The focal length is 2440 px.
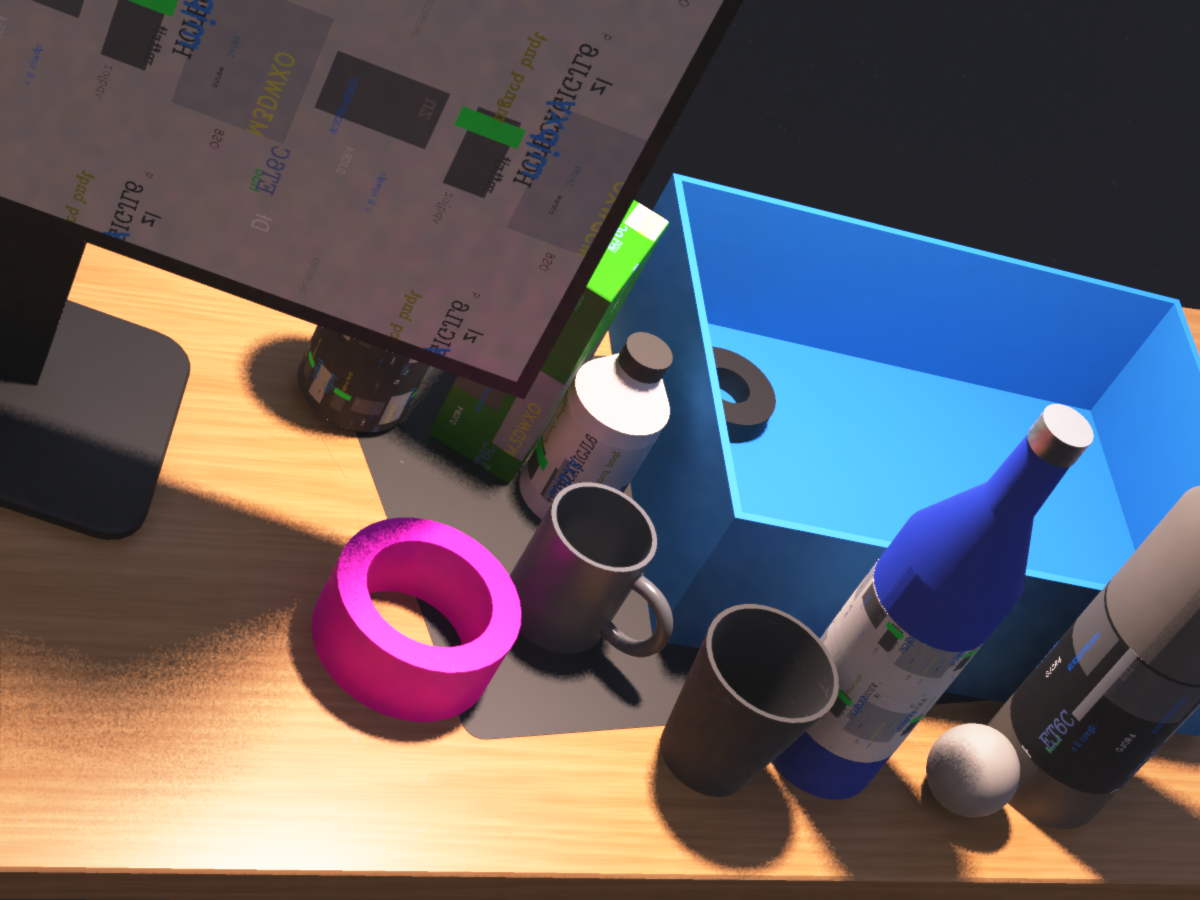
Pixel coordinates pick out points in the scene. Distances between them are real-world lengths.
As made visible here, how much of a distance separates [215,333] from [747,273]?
1.248ft

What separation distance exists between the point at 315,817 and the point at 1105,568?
2.147 ft

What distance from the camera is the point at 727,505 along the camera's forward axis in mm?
1427

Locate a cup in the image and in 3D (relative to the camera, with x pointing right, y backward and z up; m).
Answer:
[765,675], at (0.098, -1.437, -0.133)

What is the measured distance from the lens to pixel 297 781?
4.329ft

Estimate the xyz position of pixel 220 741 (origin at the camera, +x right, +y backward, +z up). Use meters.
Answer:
(-0.205, -1.317, -0.157)

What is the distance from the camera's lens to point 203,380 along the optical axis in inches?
58.67

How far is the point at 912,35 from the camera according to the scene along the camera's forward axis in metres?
3.703

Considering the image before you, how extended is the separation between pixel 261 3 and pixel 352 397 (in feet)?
1.089

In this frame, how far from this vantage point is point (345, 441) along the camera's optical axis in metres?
1.503

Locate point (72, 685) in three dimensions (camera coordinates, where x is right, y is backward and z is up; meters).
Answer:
(-0.282, -1.303, -0.126)

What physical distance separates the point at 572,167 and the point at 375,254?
12.6 cm

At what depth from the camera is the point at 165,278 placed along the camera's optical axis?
60.47 inches

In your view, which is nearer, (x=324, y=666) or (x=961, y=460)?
(x=324, y=666)

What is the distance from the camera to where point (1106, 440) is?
1.796m

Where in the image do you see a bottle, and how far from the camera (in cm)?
(929, 610), 134.5 cm

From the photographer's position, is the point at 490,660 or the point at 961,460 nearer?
the point at 490,660

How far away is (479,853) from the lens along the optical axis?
133.5 cm

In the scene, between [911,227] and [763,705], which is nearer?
[763,705]
